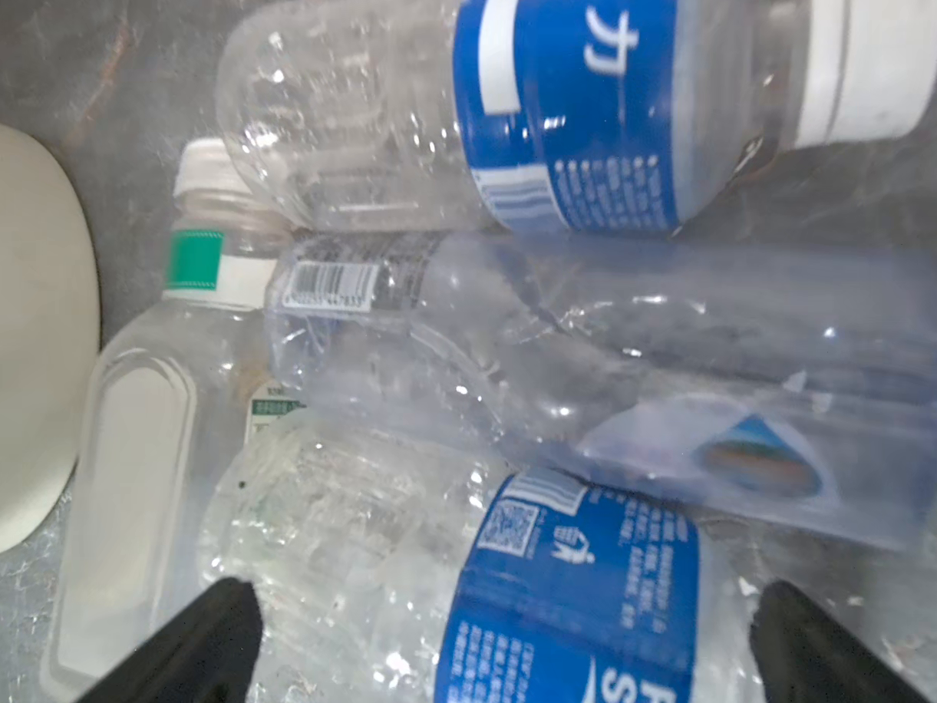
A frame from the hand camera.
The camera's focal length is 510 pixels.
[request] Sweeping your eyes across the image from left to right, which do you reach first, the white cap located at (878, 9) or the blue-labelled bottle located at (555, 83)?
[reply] The blue-labelled bottle
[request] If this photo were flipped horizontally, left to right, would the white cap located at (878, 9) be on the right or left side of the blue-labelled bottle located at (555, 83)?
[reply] Left
